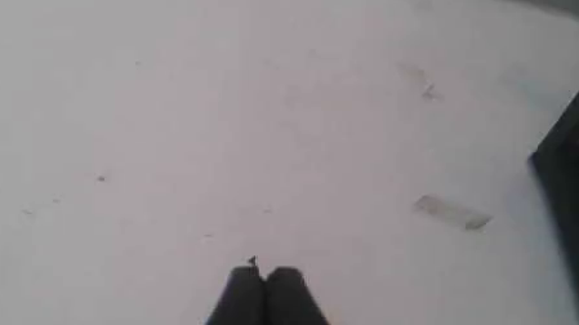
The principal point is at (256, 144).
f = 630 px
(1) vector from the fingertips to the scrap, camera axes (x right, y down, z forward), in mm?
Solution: (127, 14, 299)
